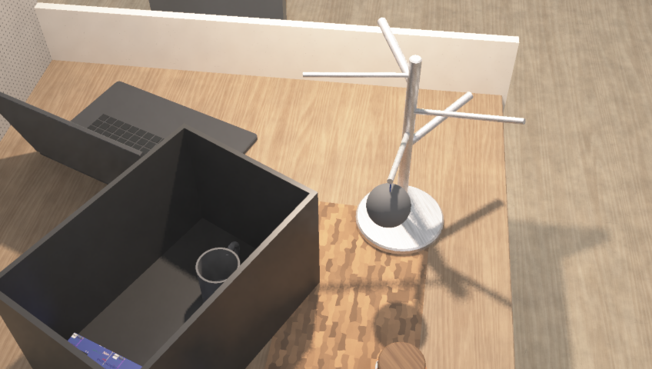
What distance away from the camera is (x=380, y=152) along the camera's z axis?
141.8 centimetres

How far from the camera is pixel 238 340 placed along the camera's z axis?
1039mm

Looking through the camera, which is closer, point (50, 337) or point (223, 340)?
point (50, 337)

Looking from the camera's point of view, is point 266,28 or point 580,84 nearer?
point 266,28

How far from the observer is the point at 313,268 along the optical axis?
116.0cm

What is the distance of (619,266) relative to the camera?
2137 mm

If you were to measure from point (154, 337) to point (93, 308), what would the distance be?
0.354 feet

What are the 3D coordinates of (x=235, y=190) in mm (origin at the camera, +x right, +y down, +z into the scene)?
(-145, 9, 1171)

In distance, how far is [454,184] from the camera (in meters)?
1.358

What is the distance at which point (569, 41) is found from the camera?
289.0cm

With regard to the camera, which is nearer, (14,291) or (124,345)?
(14,291)

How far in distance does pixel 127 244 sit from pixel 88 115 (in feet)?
1.437

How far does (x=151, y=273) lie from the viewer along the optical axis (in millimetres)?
1221

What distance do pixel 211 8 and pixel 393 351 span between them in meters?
1.351

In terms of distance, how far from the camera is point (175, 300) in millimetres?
1184

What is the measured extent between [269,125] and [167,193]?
0.349m

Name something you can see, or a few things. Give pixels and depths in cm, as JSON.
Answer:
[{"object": "ball", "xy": [388, 205], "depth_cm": 104.7}]

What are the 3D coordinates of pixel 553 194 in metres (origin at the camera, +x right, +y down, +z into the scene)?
(0.728, 0.033, 2.331)
